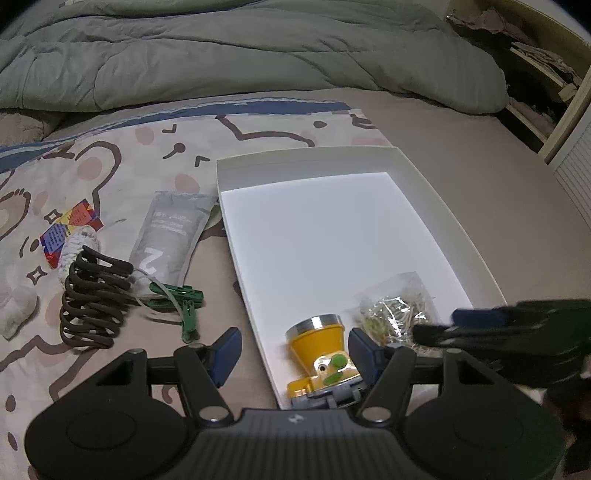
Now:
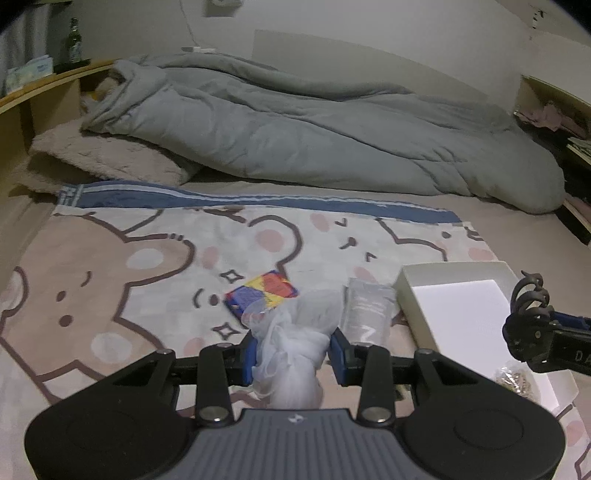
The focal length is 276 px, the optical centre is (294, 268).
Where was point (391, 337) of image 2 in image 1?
[197, 256]
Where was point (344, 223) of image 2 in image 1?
[173, 130]
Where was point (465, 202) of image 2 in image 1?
[369, 95]
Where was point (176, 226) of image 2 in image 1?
[21, 181]
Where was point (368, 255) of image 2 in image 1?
[198, 159]
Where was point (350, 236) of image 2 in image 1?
[177, 142]
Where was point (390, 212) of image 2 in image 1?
[247, 109]
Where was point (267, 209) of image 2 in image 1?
[94, 137]
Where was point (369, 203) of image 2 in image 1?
[223, 104]
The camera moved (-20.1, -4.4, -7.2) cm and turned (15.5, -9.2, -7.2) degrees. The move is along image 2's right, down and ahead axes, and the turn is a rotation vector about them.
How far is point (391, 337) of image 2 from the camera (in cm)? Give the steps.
Match in image 1: (197, 256)
Lens distortion: too large to triangulate
Depth ≈ 37.1 cm
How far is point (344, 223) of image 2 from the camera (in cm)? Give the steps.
Match in image 1: (173, 130)
Lens distortion: too large to triangulate
Depth ≈ 51.5 cm
